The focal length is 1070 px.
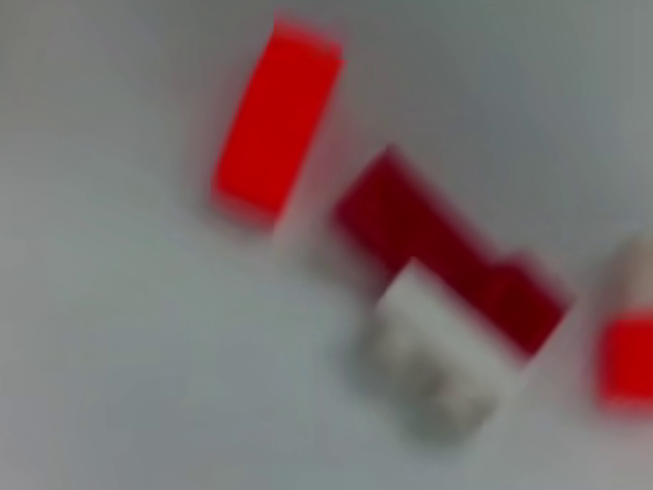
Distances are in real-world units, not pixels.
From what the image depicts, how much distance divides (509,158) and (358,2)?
50 millimetres

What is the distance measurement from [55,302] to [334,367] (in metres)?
0.06

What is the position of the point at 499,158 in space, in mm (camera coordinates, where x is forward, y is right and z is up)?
(245, 39, 19)

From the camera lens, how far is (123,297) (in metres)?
0.23

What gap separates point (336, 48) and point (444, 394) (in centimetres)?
8.4

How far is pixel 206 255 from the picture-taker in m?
0.23

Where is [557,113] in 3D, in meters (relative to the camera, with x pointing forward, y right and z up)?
(0.250, 0.053, 0.030)

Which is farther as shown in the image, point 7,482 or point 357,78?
point 357,78

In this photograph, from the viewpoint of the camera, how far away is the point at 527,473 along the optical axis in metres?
0.23

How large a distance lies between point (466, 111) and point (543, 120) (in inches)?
0.70

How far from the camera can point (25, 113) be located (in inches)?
9.20

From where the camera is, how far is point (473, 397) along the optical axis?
0.707 ft

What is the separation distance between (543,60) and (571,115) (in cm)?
1.4

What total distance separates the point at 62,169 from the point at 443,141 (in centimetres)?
8.5

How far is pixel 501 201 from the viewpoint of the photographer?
242 mm

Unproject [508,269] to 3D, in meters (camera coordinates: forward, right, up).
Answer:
(0.226, 0.038, -0.005)

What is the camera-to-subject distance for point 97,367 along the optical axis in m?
0.22

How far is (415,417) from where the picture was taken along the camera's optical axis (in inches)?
8.76

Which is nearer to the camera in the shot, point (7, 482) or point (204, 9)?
point (7, 482)

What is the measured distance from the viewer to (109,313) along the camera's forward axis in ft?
0.73
